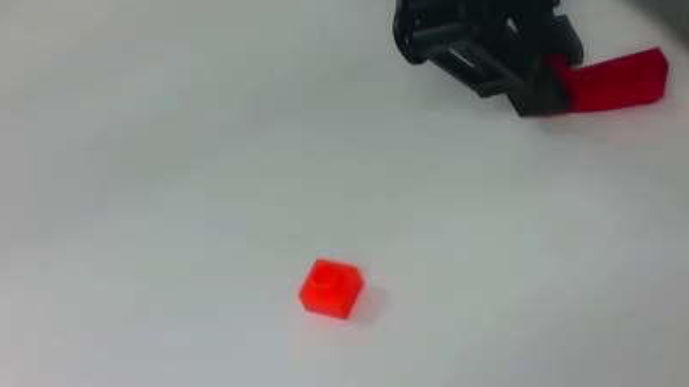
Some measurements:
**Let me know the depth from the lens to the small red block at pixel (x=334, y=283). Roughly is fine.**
About 34cm.

